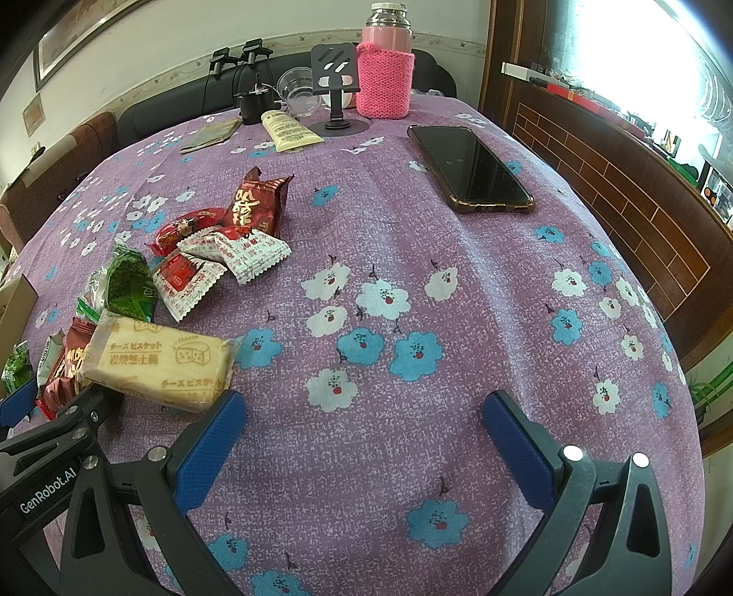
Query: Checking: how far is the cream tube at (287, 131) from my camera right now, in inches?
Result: The depth of the cream tube at (287, 131) is 10.6 in.
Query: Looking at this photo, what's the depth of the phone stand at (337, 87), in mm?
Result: The camera sees the phone stand at (337, 87) at a depth of 267 mm.
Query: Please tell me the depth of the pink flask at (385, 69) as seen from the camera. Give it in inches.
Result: In camera coordinates, the pink flask at (385, 69) has a depth of 10.4 in.
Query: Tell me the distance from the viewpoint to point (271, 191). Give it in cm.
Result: Along the camera's viewing axis, point (271, 191) is 16.2 cm out.
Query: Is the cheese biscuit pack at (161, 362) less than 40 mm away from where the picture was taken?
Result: no
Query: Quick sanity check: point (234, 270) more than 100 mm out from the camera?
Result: yes
